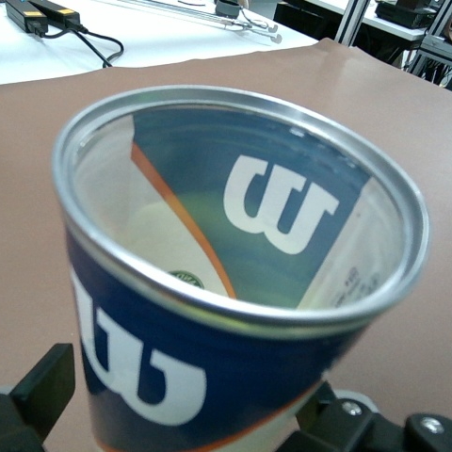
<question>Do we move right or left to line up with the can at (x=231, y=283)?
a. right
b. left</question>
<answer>a</answer>
